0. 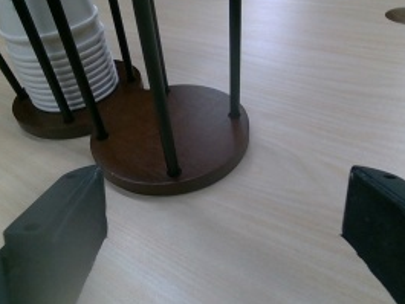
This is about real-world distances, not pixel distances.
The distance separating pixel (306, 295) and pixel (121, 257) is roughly 4 inches.
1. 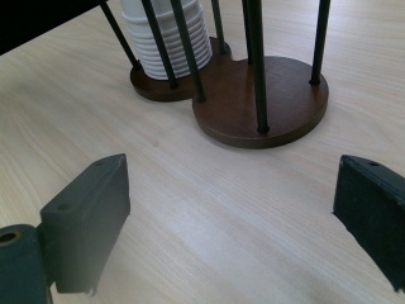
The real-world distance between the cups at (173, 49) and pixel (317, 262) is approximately 8 inches.
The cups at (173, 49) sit 9 inches from the camera.
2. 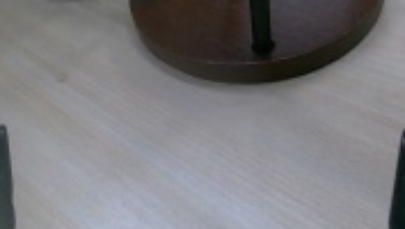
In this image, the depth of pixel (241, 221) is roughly 6 inches.
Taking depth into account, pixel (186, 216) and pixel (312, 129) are 2 inches apart.
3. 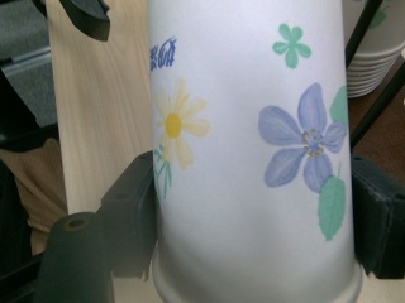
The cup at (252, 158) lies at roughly 2 inches from the camera.
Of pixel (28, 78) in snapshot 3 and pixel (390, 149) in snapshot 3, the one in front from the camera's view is pixel (390, 149) in snapshot 3.
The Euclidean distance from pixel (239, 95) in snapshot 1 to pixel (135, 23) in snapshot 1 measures 4 inches.
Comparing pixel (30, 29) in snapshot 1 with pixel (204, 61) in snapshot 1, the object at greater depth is pixel (30, 29) in snapshot 1.
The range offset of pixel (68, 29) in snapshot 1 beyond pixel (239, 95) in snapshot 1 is 10 inches.
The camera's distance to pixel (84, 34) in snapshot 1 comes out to 17 inches.
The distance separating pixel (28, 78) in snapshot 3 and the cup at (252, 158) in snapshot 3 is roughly 54 inches.
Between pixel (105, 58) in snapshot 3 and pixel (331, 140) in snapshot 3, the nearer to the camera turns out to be pixel (331, 140) in snapshot 3.
